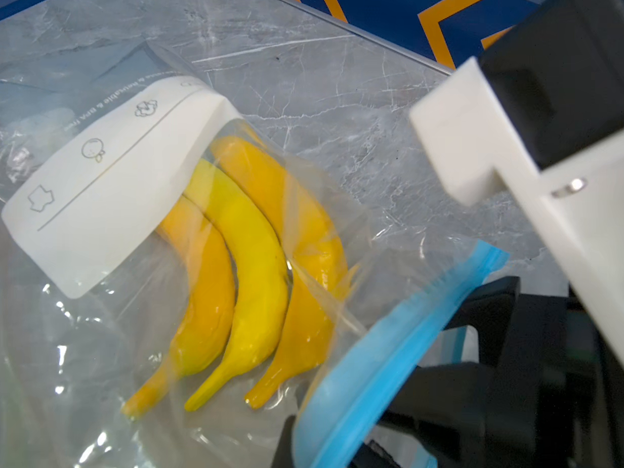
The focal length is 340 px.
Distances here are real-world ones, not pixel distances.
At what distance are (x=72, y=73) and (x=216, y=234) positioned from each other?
0.876 ft

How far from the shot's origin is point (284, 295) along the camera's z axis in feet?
0.682

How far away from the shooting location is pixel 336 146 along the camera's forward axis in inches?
12.18

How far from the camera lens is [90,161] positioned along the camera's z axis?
0.696 ft

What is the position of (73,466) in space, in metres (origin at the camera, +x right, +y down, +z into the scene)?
(-0.129, 0.118, 0.180)

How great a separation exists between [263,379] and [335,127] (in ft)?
0.720

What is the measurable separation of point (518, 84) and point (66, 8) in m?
0.519

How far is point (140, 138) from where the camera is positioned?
0.708 ft

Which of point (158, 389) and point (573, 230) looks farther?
point (158, 389)

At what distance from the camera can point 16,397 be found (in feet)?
0.638

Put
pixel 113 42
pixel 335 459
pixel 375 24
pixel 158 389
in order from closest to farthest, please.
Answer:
pixel 335 459, pixel 158 389, pixel 113 42, pixel 375 24

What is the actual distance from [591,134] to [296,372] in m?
0.172

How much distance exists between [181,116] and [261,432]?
7.46 inches

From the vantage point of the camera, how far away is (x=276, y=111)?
12.97 inches

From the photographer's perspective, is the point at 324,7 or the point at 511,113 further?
the point at 324,7

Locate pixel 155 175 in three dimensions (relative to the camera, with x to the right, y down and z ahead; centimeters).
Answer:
(-10.0, -3.5, 21.6)

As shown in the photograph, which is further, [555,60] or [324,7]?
[324,7]

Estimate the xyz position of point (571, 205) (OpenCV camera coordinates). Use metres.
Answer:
(0.056, -0.006, 0.074)

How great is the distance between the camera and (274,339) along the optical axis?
199 mm

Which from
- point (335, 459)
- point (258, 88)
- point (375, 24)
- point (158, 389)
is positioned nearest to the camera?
point (335, 459)

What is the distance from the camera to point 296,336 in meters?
0.201

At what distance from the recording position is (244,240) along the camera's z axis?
0.724 feet

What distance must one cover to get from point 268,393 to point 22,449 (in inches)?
5.43
